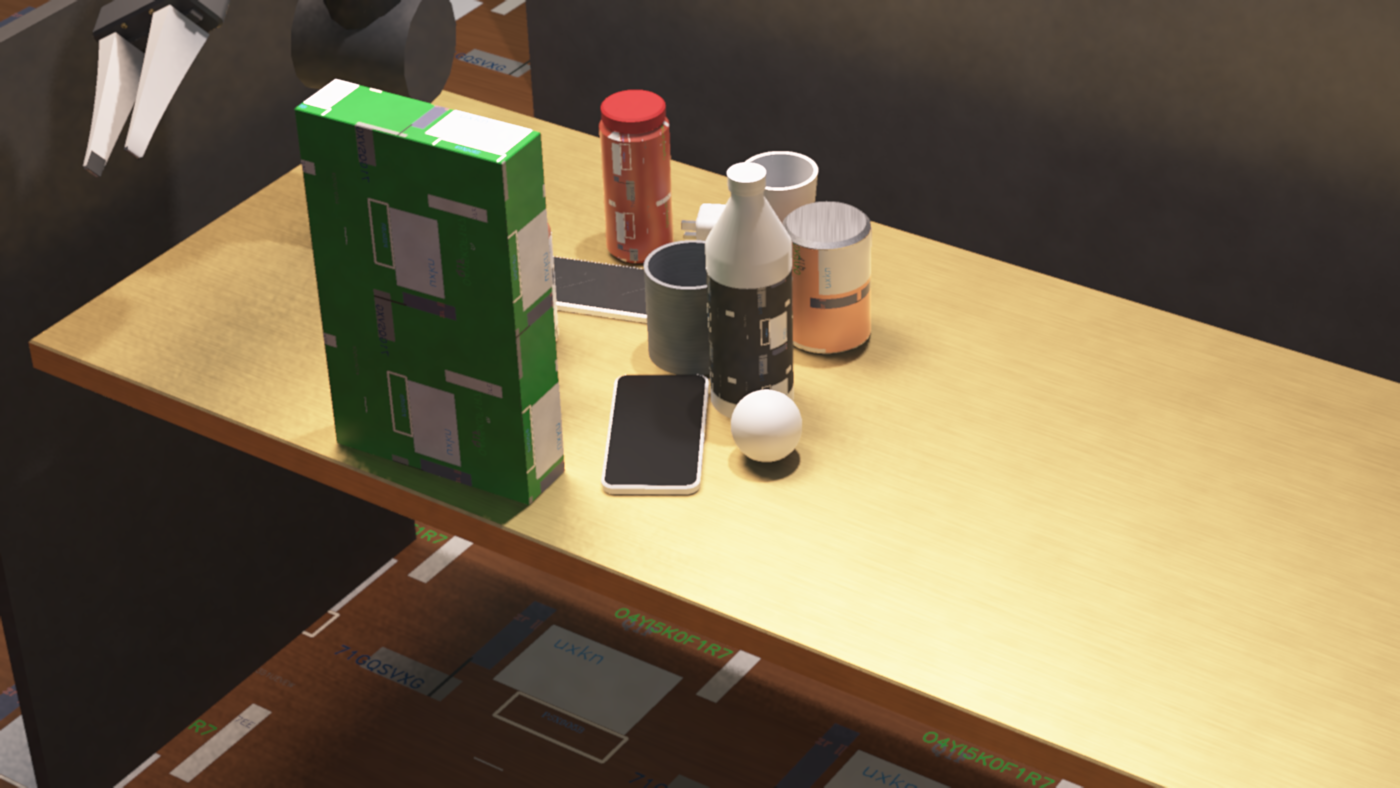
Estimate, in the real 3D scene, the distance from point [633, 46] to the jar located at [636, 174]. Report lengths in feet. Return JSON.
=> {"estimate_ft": 1.5}
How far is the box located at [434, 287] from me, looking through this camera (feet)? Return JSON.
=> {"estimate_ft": 7.1}
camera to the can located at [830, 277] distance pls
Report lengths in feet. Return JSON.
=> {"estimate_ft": 7.8}
